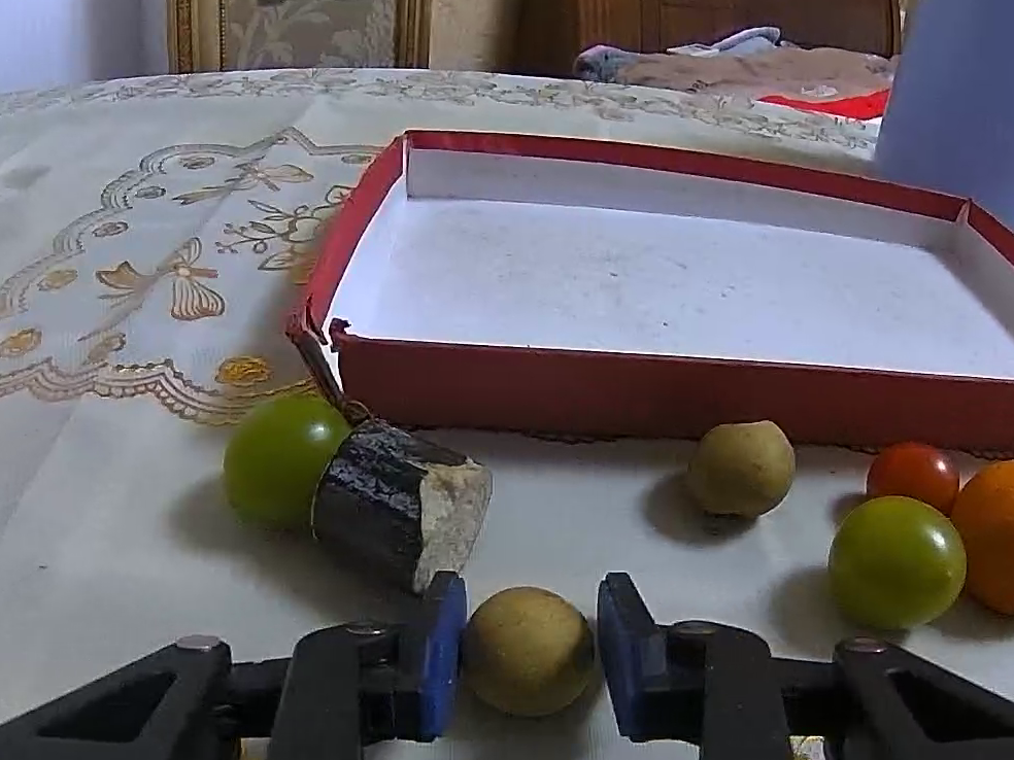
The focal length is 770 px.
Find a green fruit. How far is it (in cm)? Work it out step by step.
Position in the image: (289, 440)
Opposite edges: (250, 521), (309, 392)
Span in pixels = √((309 - 250)² + (521 - 392)²) = 142 px
Real span ≈ 3.5 cm
Distance = focal length × real span / span in pixels = 770 × 3.5 / 142 = 19.0 cm
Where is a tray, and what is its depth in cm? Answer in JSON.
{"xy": [488, 281], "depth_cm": 30.4}
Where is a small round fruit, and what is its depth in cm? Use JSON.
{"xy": [896, 551], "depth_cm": 16.3}
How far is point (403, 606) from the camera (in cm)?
17.0
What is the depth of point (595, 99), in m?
0.605
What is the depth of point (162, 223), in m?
0.338
